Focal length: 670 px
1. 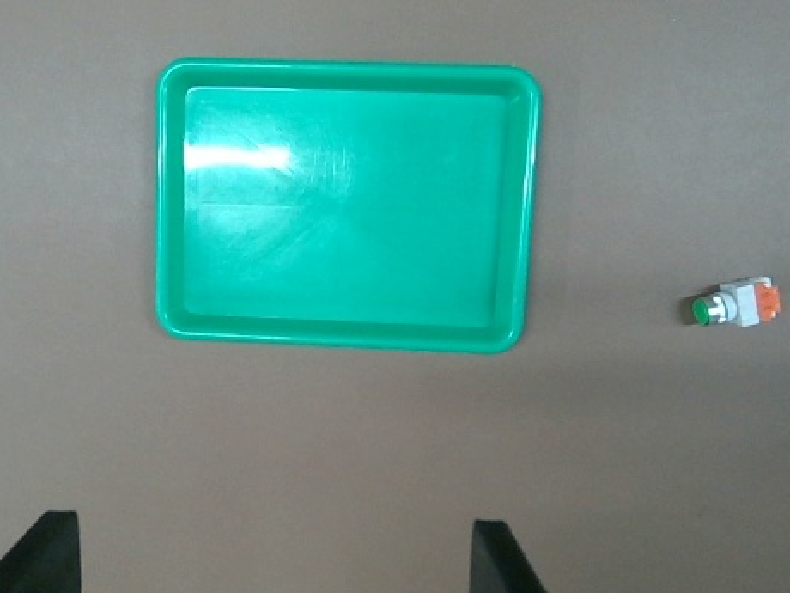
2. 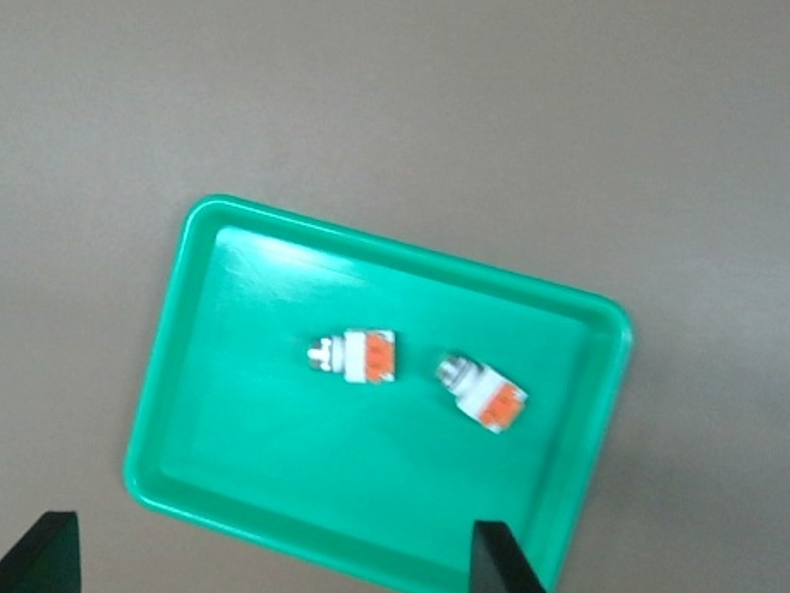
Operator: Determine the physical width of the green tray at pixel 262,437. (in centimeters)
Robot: 33.7 centimetres
